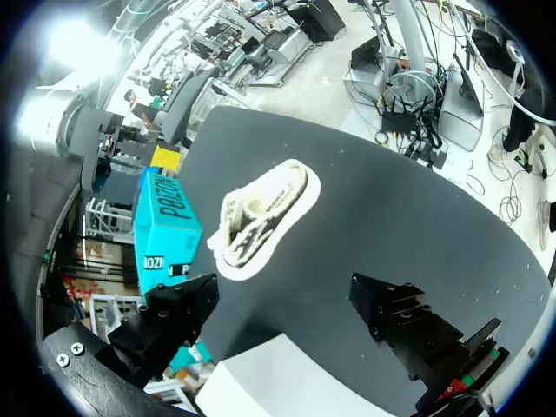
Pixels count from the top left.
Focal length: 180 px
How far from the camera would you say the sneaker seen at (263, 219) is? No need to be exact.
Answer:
246 millimetres
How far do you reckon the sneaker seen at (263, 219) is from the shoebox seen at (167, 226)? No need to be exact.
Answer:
319 millimetres
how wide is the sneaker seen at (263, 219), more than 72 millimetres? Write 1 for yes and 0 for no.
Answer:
1
